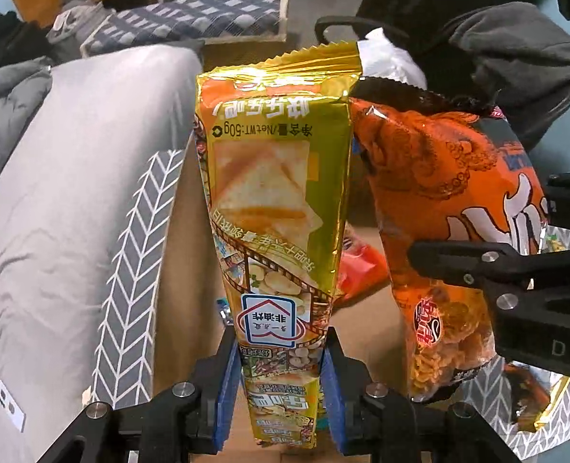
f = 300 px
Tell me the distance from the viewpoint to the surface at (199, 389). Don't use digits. three inches
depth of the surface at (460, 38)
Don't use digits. seventeen inches
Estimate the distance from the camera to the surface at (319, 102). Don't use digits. two inches
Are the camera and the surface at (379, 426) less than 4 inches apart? yep
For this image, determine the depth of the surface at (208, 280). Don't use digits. twelve inches
